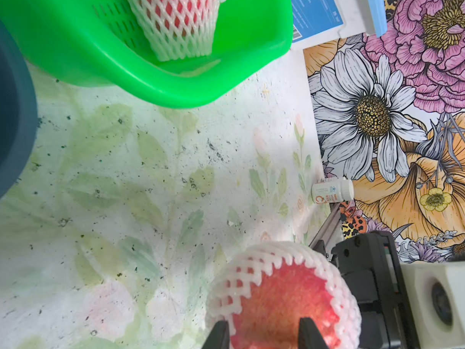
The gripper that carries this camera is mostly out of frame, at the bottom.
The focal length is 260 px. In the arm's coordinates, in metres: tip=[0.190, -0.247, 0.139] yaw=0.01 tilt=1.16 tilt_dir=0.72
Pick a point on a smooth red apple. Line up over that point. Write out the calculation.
Smooth red apple: pixel (277, 305)
Where the gripper would land: (248, 330)
Offset right in the picture: about 0.008 m
Offset up in the picture: about 0.008 m
Picture right, in the arm's axes = (cos(yaw), sin(yaw)) = (cos(0.01), sin(0.01)) = (1.000, 0.010)
Picture up, in the arm's axes = (-sin(yaw), cos(yaw)) = (-0.010, 1.000)
Move = offset right * picture right + offset up * picture up = 0.008 * (1.000, 0.010) + 0.008 * (-0.010, 1.000) = (0.008, 0.008) m
Target = tip + move = (0.190, -0.247) + (0.008, 0.008) = (0.198, -0.239) m
Length of the move = sqrt(0.008^2 + 0.008^2) = 0.011 m
Lined up before moving (within 0.02 m)? 0.011 < 0.02, so yes
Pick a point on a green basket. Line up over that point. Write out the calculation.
Green basket: pixel (186, 91)
Where the gripper would land: (248, 330)
Offset right in the picture: about -0.007 m
Offset up in the picture: about 0.101 m
Picture right, in the arm's axes = (cos(yaw), sin(yaw)) = (cos(0.01), sin(0.01)) = (1.000, 0.010)
Picture up, in the arm's axes = (-sin(yaw), cos(yaw)) = (-0.010, 1.000)
Move = offset right * picture right + offset up * picture up = -0.007 * (1.000, 0.010) + 0.101 * (-0.010, 1.000) = (-0.008, 0.101) m
Target = tip + move = (0.190, -0.247) + (-0.008, 0.101) = (0.182, -0.146) m
Length of the move = sqrt((-0.008)^2 + 0.101^2) = 0.101 m
Lined up before moving (within 0.02 m)? 0.101 >= 0.02, so no
